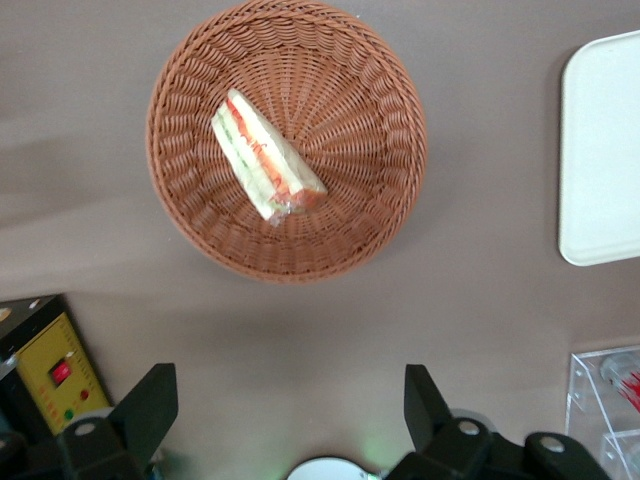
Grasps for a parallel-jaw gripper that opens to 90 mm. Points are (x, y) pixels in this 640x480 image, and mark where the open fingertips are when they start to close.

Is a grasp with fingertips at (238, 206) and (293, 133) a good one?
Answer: Yes

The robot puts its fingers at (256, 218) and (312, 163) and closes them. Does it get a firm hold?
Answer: Yes

